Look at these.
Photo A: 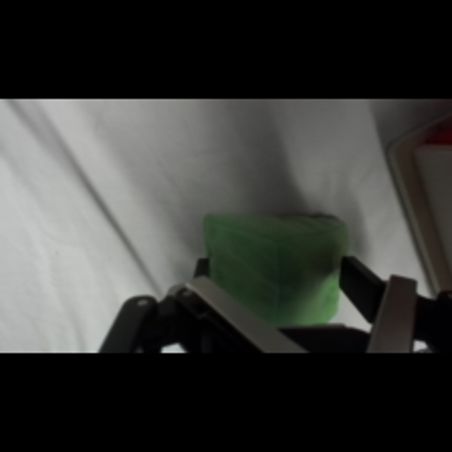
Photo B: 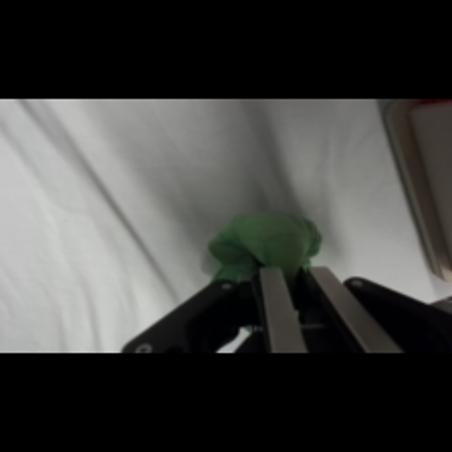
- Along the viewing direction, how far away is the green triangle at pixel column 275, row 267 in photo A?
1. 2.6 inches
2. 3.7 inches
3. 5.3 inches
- 3
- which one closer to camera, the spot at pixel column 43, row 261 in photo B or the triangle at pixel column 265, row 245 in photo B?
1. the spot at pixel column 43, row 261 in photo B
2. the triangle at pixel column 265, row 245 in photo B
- 2
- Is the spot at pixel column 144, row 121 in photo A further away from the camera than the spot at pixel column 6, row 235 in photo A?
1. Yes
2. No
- 2
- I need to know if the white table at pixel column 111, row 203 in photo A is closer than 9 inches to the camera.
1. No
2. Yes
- 2
